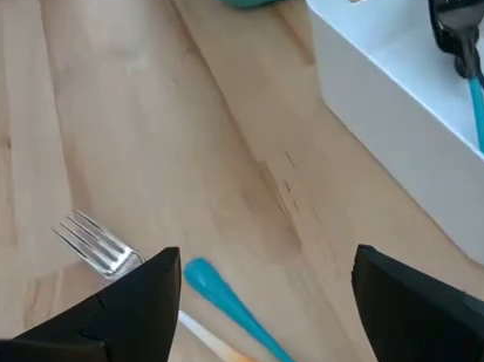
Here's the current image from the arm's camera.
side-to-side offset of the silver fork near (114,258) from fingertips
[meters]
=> 0.092 left
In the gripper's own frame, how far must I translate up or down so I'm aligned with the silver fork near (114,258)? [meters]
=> 0.072 down
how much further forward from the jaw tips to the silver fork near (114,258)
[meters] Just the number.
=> 0.126
